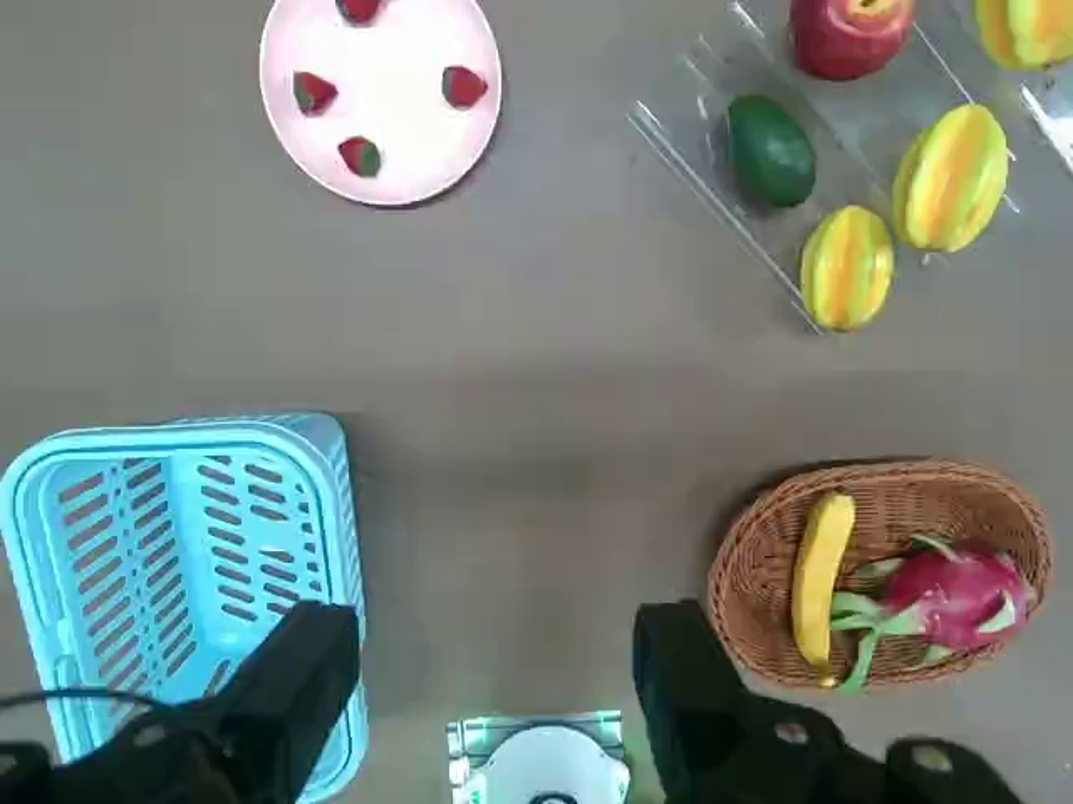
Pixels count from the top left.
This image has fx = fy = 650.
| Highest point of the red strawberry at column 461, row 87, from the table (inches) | 1 |
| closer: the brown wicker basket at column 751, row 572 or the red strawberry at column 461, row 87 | red strawberry |
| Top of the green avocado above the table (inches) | 3 |
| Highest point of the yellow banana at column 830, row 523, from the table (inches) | 3 |
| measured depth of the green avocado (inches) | 20 |
